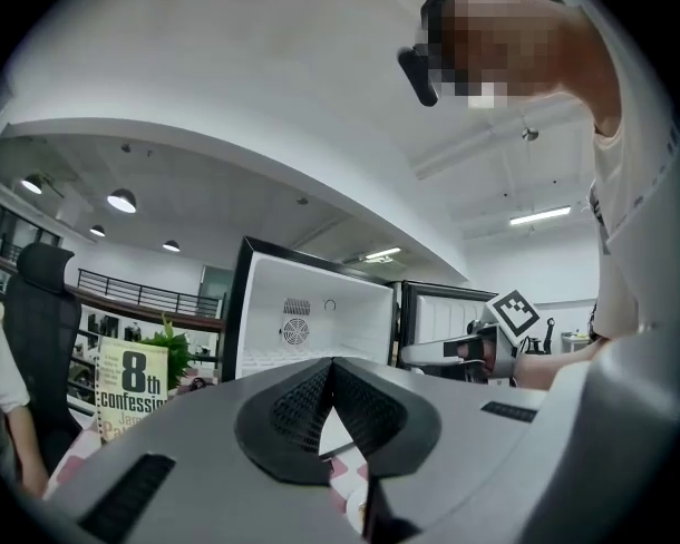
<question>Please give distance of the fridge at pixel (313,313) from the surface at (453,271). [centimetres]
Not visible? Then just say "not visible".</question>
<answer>About 397 cm</answer>
